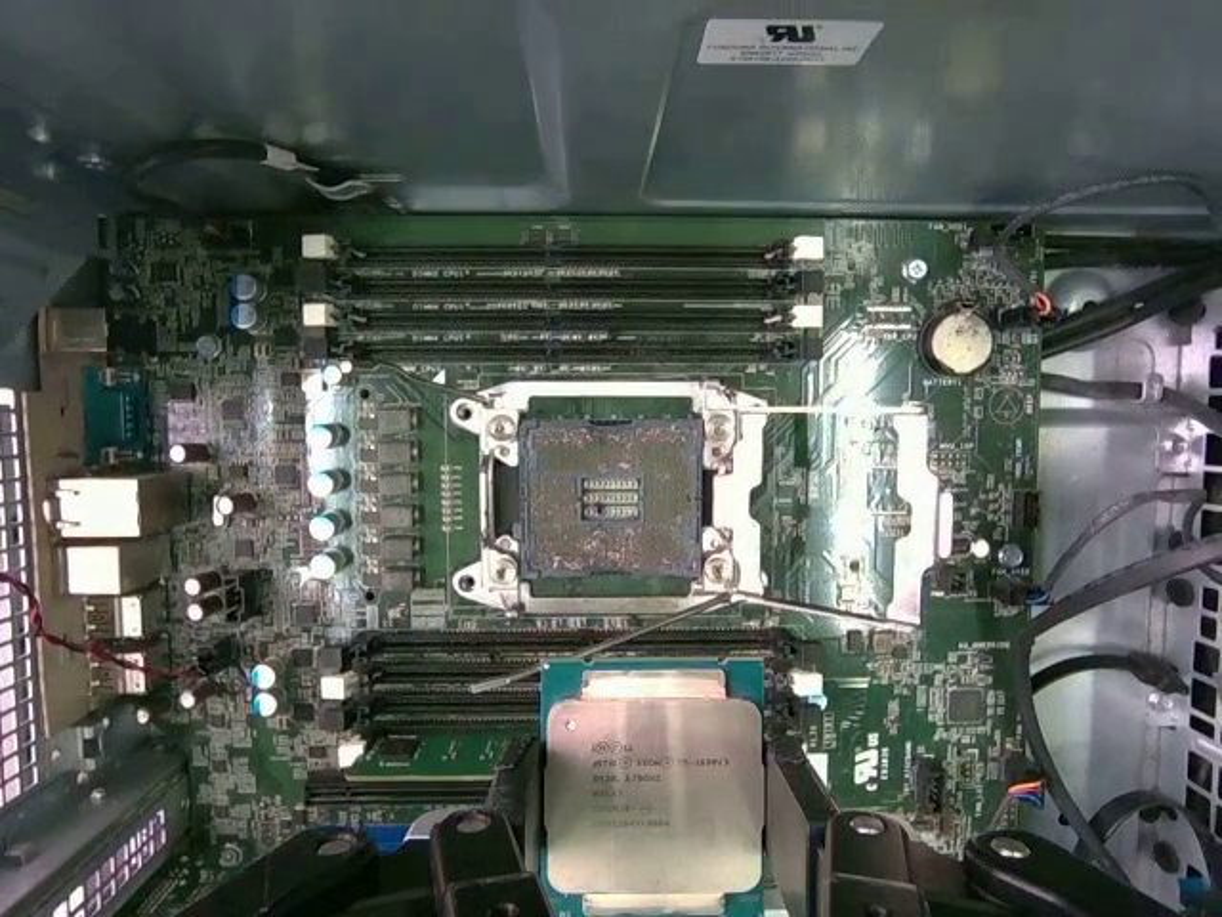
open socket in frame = Yes.
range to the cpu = 148 mm.
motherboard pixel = (995, 633)
